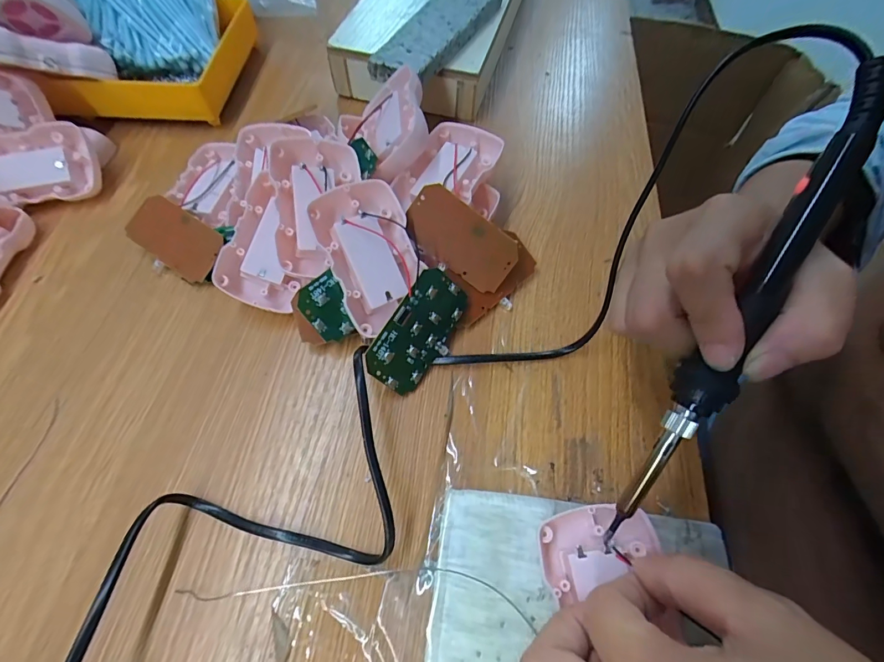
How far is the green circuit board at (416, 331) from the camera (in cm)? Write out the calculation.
Edge pixels: (455, 282), (383, 384)
Real size ≈ 7.4 cm
Size in pixels = √((455 − 383)² + (384 − 282)²) = 125 px
Focal length ≈ 400 px
Distance = focal length × real size ÷ size in pixels = 400 × 7.4 ÷ 125 = 23.7 cm
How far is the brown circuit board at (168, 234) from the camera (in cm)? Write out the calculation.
Edge pixels: (135, 212), (213, 267)
Real size ≈ 6.5 cm
Size in pixels = √((213 − 135)² + (267 − 212)²) = 95 px
Distance = focal length × real size ÷ size in pixels = 400 × 6.5 ÷ 95 = 27.4 cm
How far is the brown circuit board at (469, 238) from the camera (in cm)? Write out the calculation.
Edge pixels: (410, 204), (507, 276)
Real size ≈ 7.7 cm
Size in pixels = √((507 − 410)² + (276 − 204)²) = 121 px
Distance = focal length × real size ÷ size in pixels = 400 × 7.7 ÷ 121 = 25.5 cm
